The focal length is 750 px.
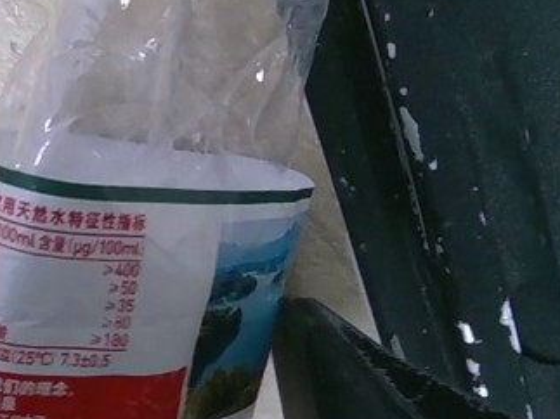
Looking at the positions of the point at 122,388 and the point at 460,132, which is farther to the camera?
the point at 460,132

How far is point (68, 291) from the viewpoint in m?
0.090

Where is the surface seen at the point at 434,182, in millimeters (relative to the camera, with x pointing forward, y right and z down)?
(148, 28, -5)

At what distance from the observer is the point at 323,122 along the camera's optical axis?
0.146 metres

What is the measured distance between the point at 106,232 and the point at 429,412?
0.044 metres

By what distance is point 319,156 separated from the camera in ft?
0.488

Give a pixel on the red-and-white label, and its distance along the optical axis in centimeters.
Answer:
(89, 290), 9.1 centimeters

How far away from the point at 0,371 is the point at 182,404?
28 mm

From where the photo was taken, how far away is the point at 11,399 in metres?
0.091

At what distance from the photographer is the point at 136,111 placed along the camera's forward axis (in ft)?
0.427

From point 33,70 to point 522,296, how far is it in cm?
10.4

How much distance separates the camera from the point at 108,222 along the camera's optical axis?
0.297 feet

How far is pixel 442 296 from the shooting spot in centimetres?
15.6

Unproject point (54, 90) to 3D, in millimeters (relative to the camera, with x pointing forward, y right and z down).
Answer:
(131, -41, -22)

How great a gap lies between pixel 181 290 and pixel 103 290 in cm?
1.2

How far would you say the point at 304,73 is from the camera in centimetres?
14.2

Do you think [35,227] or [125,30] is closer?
[35,227]
